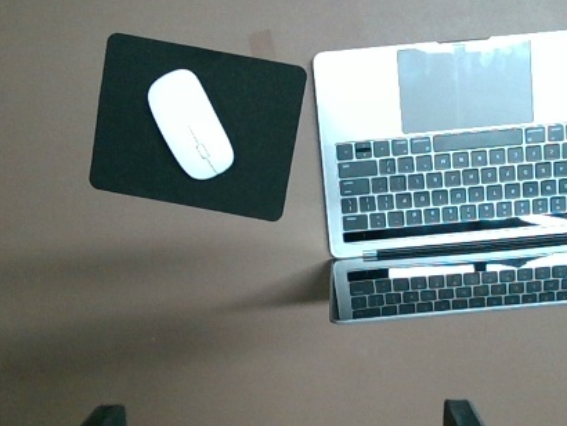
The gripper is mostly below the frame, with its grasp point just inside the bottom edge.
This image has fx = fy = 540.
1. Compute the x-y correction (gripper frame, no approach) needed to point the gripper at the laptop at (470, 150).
16.1 centimeters right, 9.2 centimeters up
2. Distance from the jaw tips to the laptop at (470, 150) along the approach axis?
39.3 centimeters
